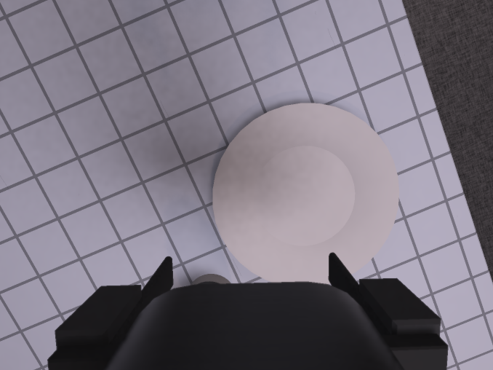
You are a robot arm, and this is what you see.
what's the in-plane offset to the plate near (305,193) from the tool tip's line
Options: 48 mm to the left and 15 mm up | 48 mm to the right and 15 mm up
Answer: 48 mm to the right and 15 mm up
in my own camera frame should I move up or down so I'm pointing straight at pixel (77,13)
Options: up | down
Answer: up
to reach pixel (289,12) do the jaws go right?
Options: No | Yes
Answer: Yes
